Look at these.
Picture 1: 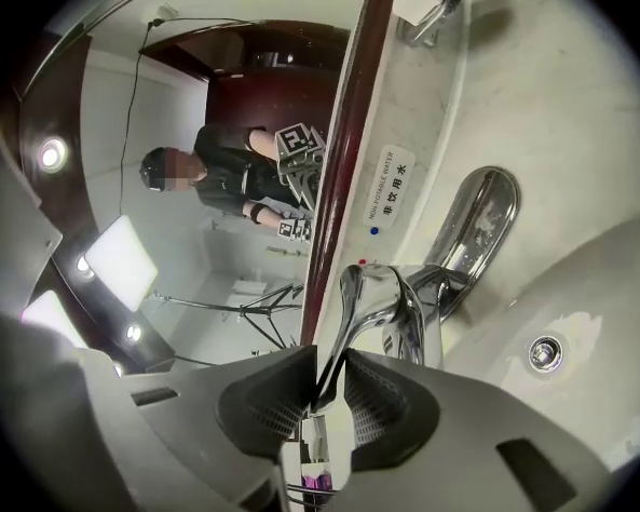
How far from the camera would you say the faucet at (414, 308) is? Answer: 11.6 cm
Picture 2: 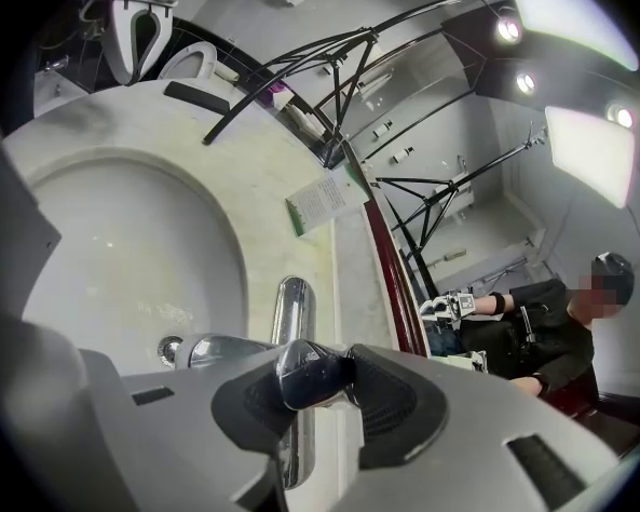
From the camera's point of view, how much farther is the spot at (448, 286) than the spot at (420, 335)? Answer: 128.0 cm
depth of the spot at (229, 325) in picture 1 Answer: 134.0 cm
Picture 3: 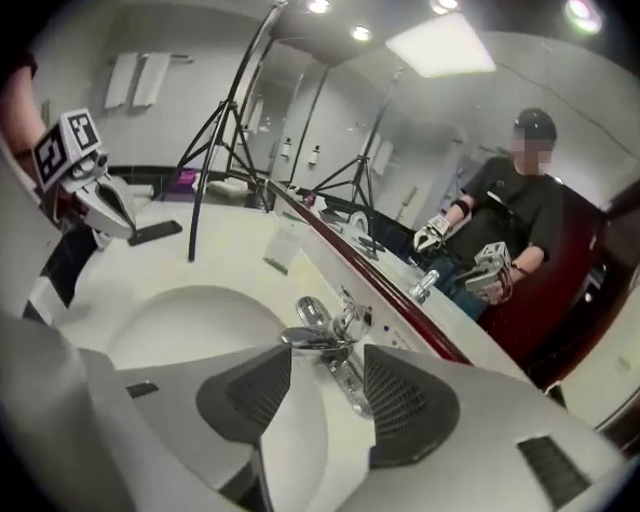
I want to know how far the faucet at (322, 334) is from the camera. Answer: 21.6 cm
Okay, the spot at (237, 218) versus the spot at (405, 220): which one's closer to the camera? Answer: the spot at (237, 218)
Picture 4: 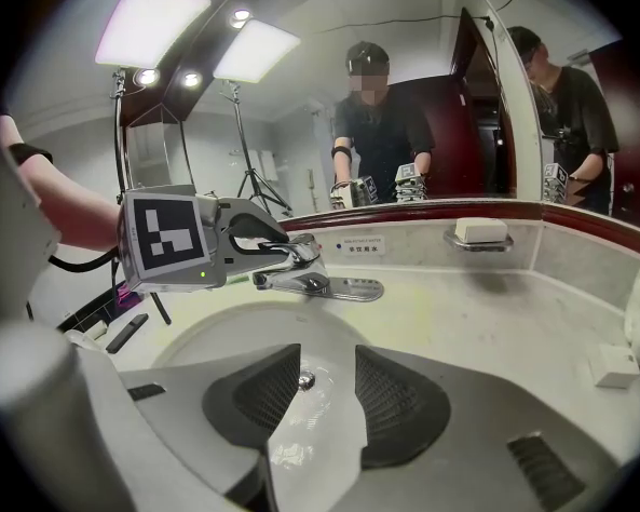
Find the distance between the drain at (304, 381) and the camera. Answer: 30.1 cm
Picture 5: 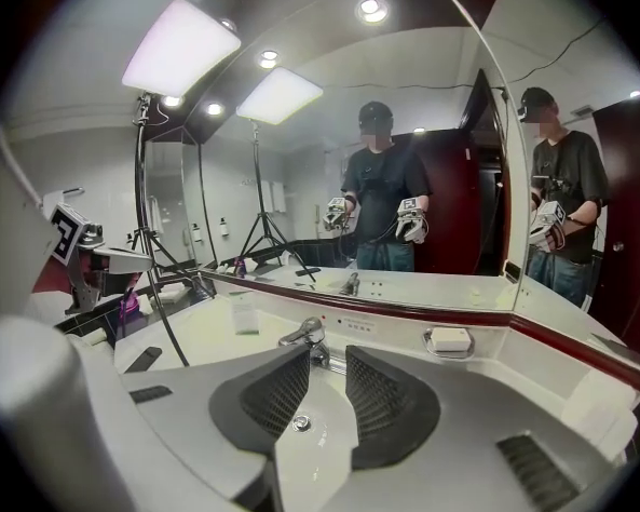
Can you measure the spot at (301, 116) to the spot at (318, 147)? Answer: 48.9 cm
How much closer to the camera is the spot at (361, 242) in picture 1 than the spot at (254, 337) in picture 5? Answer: 25.9 cm
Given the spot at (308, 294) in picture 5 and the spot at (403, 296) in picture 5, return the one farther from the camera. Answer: the spot at (403, 296) in picture 5
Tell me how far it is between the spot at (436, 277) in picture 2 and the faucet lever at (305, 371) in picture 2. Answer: 175.5 cm
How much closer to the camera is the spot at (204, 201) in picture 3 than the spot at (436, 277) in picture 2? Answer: 67.9 cm
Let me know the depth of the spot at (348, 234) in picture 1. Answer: 21.1 cm
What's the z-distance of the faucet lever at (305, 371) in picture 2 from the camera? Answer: 8.1 cm
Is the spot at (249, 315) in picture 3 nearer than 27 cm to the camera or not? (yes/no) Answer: no
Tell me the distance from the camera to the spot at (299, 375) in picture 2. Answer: 7.8 cm
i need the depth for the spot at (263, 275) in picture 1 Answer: 196.4 cm
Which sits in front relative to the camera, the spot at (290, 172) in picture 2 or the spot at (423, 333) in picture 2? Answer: the spot at (423, 333) in picture 2
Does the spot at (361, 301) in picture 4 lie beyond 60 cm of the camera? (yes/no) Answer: no
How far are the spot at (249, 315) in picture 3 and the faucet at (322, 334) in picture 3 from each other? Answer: 20.6 cm
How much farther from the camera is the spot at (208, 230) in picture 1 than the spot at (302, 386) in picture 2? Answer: 158.2 cm
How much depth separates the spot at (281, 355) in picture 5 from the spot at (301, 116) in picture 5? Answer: 122.9 cm
